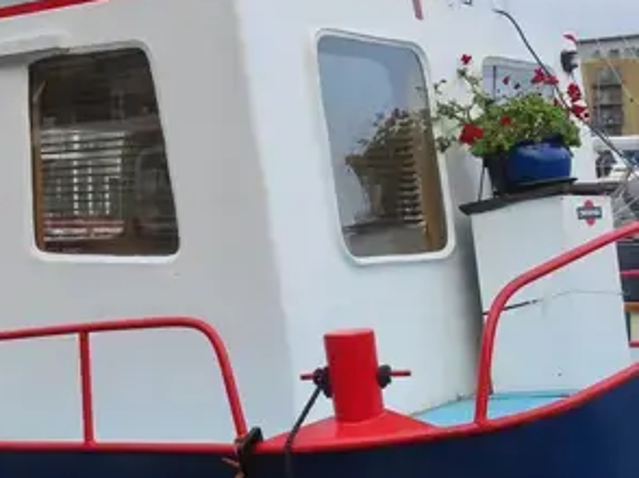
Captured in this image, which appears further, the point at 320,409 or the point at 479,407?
the point at 320,409

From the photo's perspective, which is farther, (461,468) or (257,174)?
(257,174)

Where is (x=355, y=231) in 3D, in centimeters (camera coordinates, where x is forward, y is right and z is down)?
(433, 14, -3)

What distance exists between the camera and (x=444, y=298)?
184 inches

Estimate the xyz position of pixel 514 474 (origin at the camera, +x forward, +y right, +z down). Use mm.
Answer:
(3275, 576, 702)

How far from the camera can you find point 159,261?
4.19 m

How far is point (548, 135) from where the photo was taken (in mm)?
4525

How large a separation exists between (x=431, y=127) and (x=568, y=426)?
1.82 m

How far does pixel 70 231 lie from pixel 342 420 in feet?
5.34

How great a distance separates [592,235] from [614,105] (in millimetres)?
80101

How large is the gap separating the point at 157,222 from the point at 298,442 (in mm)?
1226

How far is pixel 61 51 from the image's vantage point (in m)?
4.41

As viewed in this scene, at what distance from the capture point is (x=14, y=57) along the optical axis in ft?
14.8

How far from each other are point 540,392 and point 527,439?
4.06 ft

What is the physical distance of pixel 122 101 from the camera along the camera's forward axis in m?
4.34

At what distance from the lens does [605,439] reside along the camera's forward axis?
11.0 feet

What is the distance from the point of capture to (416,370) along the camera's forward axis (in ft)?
14.7

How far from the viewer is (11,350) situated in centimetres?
459

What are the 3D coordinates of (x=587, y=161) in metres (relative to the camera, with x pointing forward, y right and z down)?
(5.84, 1.40, -0.40)

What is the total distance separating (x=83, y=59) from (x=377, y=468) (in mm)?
2122
